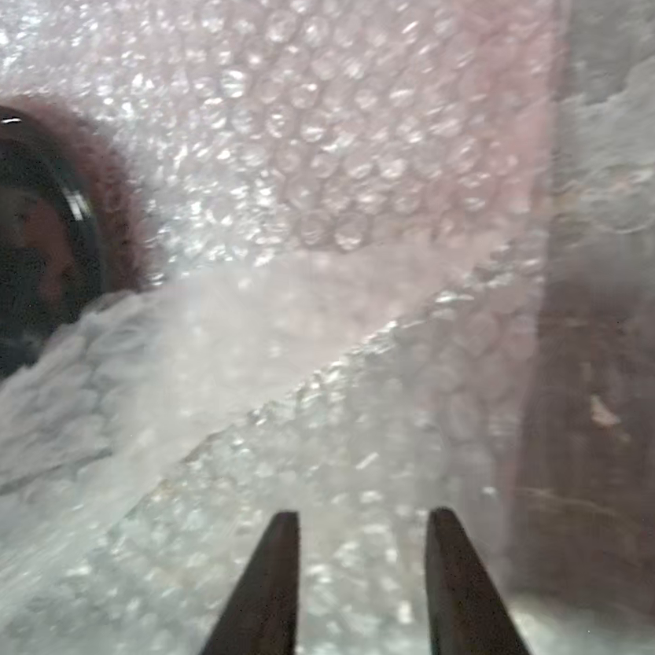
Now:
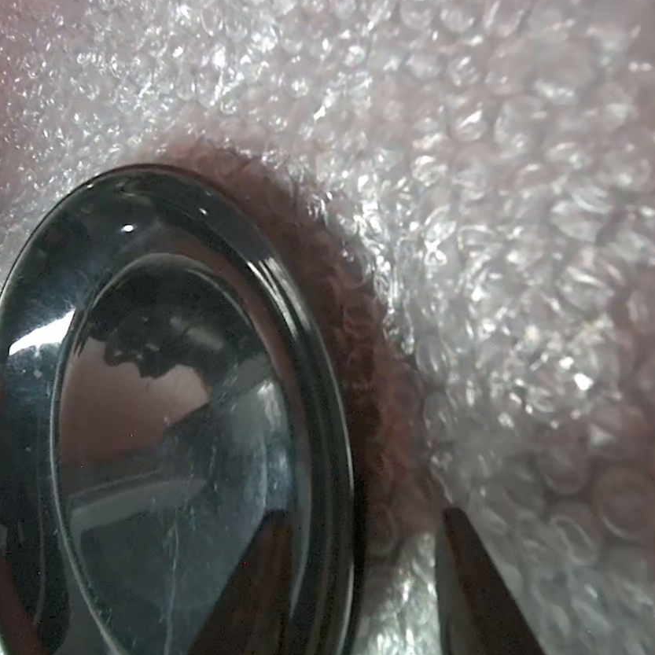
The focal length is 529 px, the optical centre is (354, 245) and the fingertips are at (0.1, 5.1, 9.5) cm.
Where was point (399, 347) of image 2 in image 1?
[134, 176]
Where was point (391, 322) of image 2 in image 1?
[129, 167]
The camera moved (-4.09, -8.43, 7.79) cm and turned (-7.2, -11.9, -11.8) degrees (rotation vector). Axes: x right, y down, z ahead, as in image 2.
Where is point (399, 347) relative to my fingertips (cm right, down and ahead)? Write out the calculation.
Match in image 1: (134, 176)
Lens distortion: small
Corrected for the turn = (134, 176) rotated by (7.2, 11.9, 11.8) degrees = (274, 82)
Shift in y = 82 - 347 = -265 px
Pixels from centre = 82 - 245 = -163 px
Depth = (focal length * move down - pixels from centre * move ahead) / shift = (529 * (-8.43) - (-163) * 7.79) / (-265) = (-4459.47 - (-1269.77)) / (-265) = -3189.7 / (-265) = 12.0 cm
Right of the camera = (x - centre x) * depth / focal length = (399 - 354) * 12.0 / 529 = 1.0 cm
Down from the camera = (y - centre y) * depth / focal length = (347 - 245) * 12.0 / 529 = 2.3 cm
Offset = (right, down, depth) - fingertips = (1.0, 2.3, 12.0) - (0.1, 5.1, 9.5) = (0.9, -2.8, 2.5) cm
Would closing now pinch that exact spot? no
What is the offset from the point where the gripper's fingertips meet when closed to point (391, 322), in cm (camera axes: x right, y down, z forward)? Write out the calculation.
Match in image 1: (129, 167)
Lens distortion: small
Corrected for the turn = (129, 167) rotated by (7.2, 11.9, 11.8) degrees = (271, 72)
Shift in y = 72 - 322 = -250 px
Pixels from centre = 72 - 245 = -173 px
Depth = (focal length * move down - pixels from centre * move ahead) / shift = (529 * (-8.43) - (-173) * 7.79) / (-250) = (-4459.47 - (-1347.67)) / (-250) = -3111.8 / (-250) = 12.4 cm
Right of the camera = (x - centre x) * depth / focal length = (391 - 354) * 12.4 / 529 = 0.9 cm
Down from the camera = (y - centre y) * depth / focal length = (322 - 245) * 12.4 / 529 = 1.8 cm
Offset = (right, down, depth) - fingertips = (0.9, 1.8, 12.4) - (0.1, 5.1, 9.5) = (0.8, -3.3, 2.9) cm
Would closing now pinch that exact spot? no
